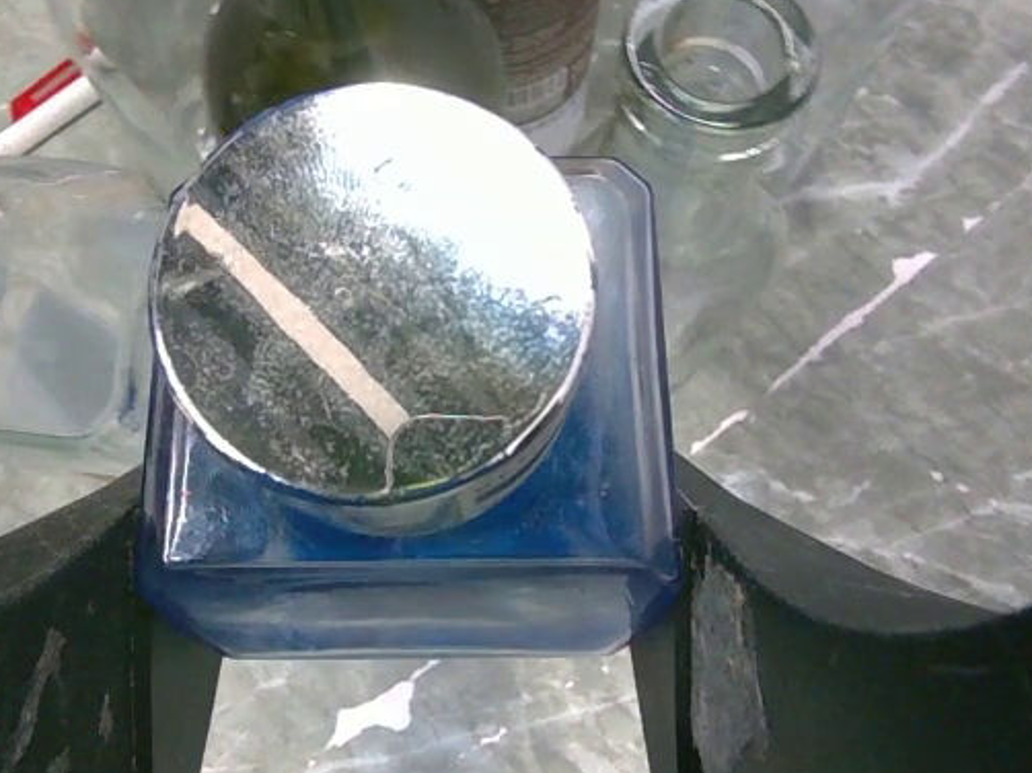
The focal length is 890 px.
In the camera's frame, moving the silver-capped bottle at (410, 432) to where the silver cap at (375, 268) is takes 0.003 m left, 0.014 m up and 0.004 m forward.
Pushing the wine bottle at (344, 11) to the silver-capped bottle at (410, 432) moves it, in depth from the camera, closer
